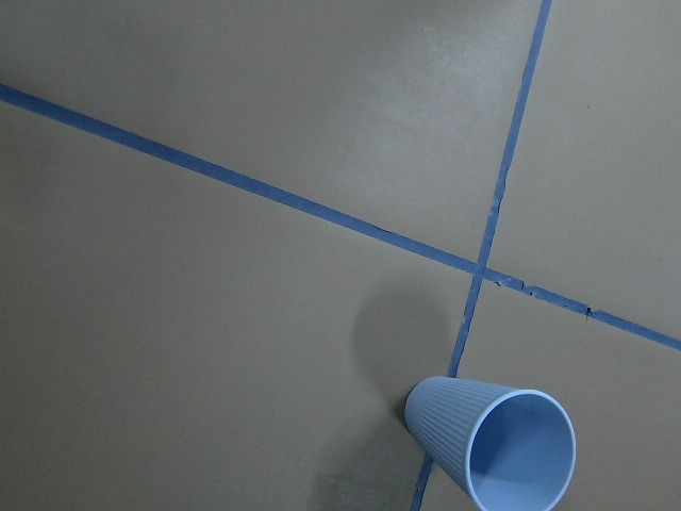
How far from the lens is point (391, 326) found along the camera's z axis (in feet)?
1.287

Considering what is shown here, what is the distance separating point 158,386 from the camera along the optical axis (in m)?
0.334

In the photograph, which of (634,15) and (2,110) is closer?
(2,110)

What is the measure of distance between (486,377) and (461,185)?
164mm

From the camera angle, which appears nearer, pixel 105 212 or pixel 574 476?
pixel 105 212

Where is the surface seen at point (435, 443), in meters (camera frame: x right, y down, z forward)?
(0.064, 0.125, 0.335)

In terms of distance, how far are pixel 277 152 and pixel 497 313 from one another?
9.03 inches

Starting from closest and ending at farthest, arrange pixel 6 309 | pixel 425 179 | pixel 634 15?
pixel 6 309
pixel 425 179
pixel 634 15

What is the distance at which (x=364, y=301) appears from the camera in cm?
38.5

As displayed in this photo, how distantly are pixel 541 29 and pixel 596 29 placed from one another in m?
0.067

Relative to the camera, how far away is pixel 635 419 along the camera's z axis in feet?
1.572

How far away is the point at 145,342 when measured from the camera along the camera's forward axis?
0.331 m

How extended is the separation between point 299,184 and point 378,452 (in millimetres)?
216

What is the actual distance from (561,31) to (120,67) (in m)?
0.381

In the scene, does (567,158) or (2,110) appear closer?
(2,110)

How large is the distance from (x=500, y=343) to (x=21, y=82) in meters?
0.403

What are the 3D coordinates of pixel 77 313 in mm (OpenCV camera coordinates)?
(-170, 35, 318)

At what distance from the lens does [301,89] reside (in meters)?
0.371

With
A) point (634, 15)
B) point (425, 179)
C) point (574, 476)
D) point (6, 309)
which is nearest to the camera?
point (6, 309)

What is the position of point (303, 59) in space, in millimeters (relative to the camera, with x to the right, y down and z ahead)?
(-28, -150, 372)

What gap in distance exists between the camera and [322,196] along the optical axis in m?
0.375

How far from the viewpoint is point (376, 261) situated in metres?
0.389

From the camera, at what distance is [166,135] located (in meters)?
0.338
